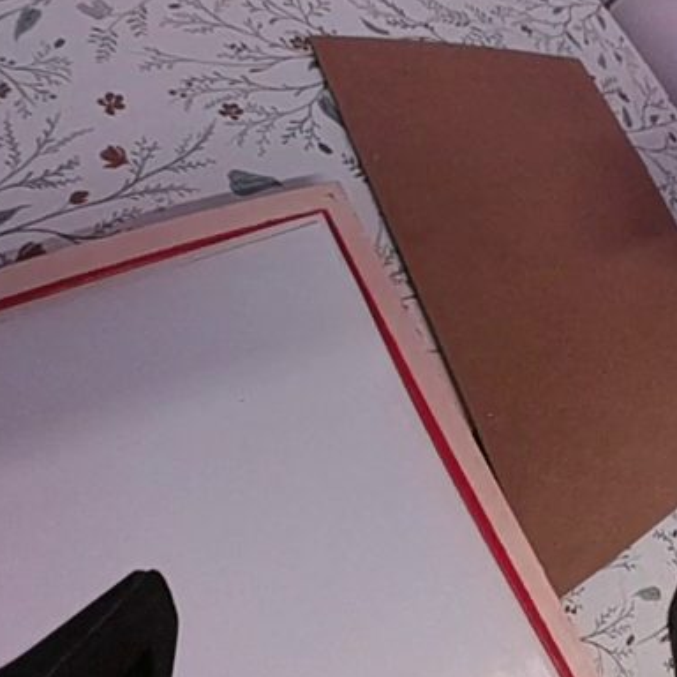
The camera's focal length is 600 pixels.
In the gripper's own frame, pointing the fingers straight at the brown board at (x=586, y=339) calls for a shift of 11.2cm right and 10.5cm down.
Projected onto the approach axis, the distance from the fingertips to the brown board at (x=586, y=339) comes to 29.3cm.
